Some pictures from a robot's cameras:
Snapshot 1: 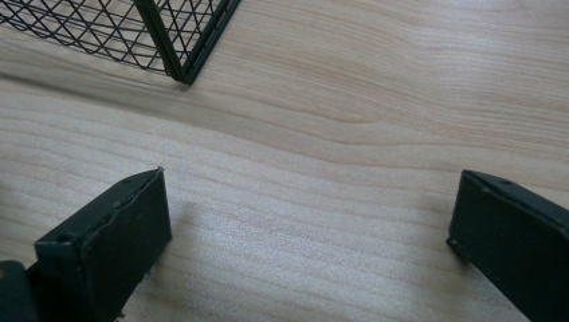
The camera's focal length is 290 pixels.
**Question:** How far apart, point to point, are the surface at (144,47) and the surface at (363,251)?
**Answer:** 12.8 cm.

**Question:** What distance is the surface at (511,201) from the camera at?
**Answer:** 6.6 cm.

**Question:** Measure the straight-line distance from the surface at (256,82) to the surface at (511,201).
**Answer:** 9.7 cm.

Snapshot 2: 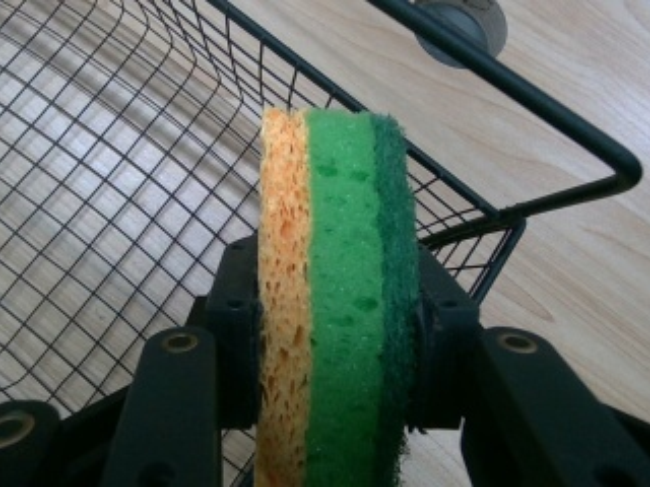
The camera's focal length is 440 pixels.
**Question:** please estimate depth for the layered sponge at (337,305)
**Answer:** 7.6 cm.

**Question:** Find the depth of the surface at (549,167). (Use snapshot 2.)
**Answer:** 21.9 cm.

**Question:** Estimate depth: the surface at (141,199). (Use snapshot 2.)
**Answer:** 17.9 cm.

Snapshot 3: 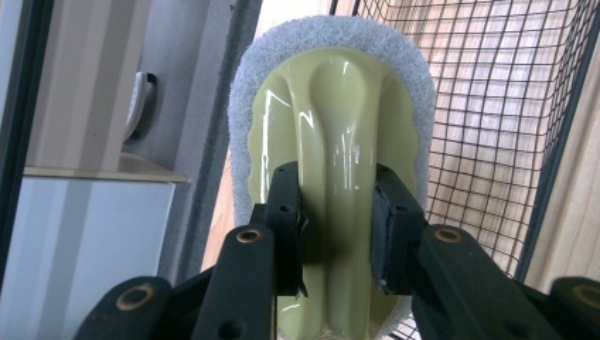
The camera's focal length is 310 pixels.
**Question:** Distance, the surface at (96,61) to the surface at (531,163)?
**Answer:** 128.2 cm.

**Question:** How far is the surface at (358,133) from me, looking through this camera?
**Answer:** 8.3 cm.

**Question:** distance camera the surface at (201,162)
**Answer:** 138.9 cm.

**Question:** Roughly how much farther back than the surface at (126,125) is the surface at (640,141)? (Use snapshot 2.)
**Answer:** 4.8 cm.

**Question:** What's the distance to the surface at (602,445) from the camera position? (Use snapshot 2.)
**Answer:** 5.5 cm.

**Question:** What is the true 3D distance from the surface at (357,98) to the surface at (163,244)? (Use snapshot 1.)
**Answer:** 9.1 cm.

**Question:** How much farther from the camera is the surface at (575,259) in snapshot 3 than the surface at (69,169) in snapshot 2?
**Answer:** 3.3 cm.

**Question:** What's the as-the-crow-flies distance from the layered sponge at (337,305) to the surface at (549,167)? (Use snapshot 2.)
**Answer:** 18.3 cm.

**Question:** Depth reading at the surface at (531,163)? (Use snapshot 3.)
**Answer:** 22.7 cm.

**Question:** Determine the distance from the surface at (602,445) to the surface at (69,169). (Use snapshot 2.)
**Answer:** 19.3 cm.

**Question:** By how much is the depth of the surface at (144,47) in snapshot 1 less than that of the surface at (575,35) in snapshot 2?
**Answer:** 10.0 cm.

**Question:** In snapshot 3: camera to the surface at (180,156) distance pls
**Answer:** 149.6 cm.

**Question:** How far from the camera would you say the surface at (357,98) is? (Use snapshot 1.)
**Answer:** 12.1 cm.

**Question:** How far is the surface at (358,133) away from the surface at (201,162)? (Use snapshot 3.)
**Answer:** 138.3 cm.

